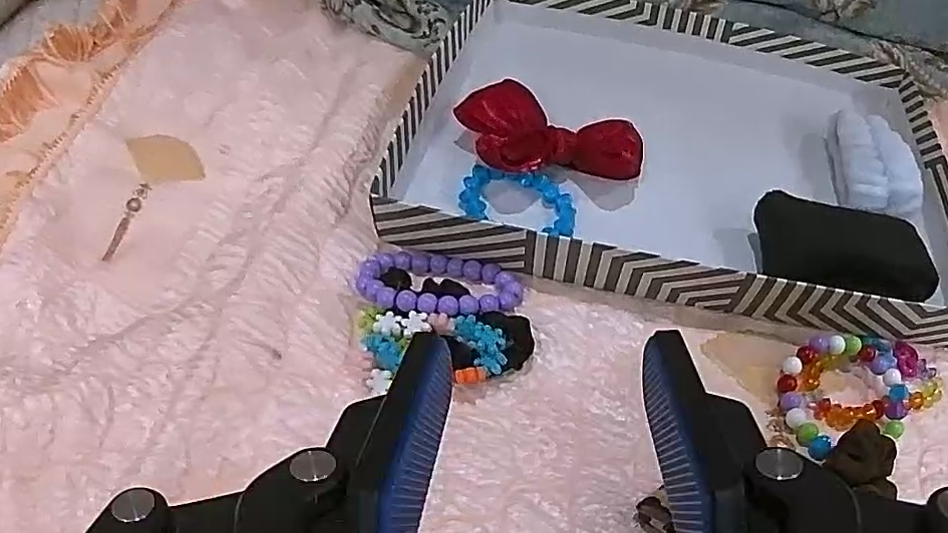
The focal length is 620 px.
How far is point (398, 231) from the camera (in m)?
0.292
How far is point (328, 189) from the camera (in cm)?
31.0
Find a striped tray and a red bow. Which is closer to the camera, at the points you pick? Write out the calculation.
Striped tray: pixel (406, 224), depth: about 28.7 cm
Red bow: pixel (518, 138), depth: about 33.4 cm
Comparison: 28.7 < 33.4
Closer: striped tray
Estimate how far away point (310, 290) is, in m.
0.271
